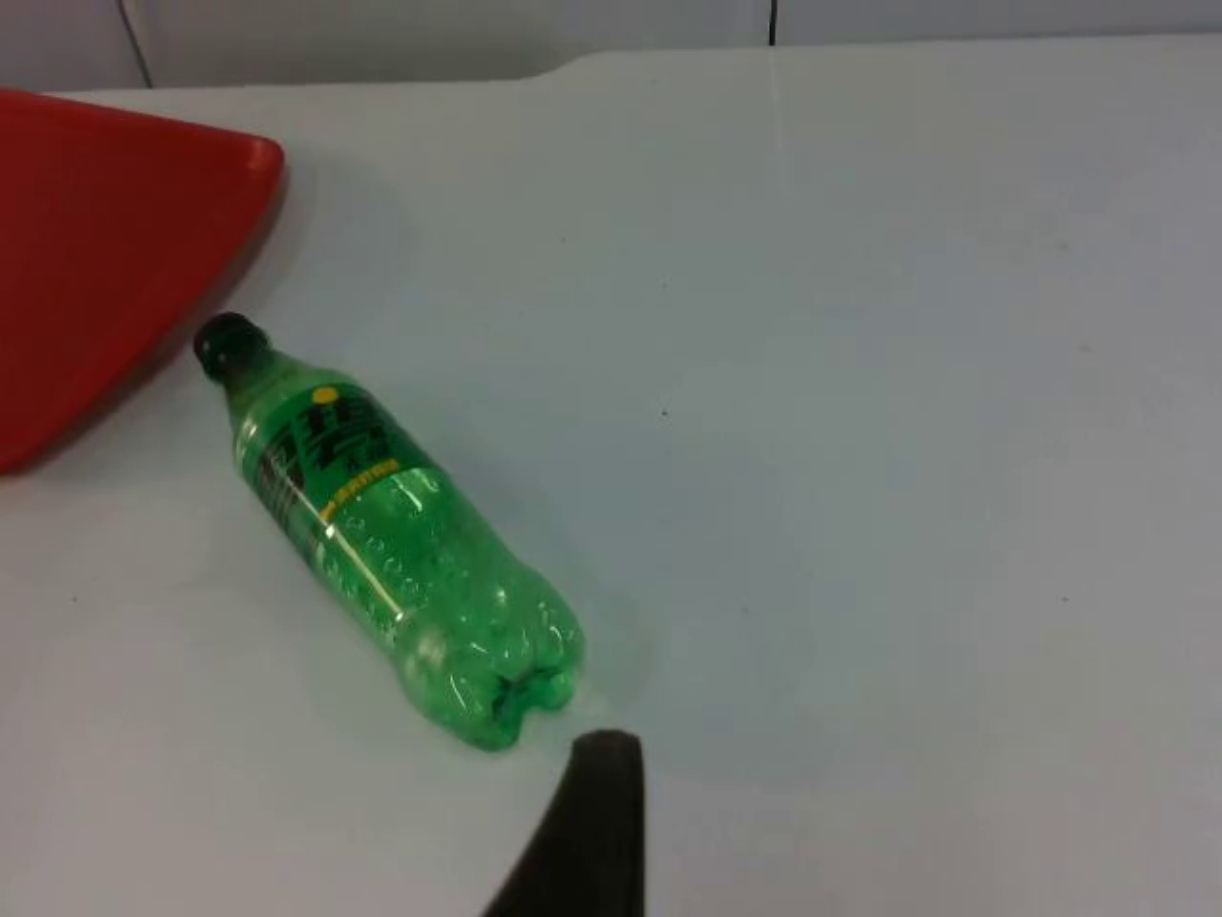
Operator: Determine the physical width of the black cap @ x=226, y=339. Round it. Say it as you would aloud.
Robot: three centimetres
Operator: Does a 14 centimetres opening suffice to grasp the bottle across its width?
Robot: yes
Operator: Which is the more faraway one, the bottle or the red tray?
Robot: the red tray
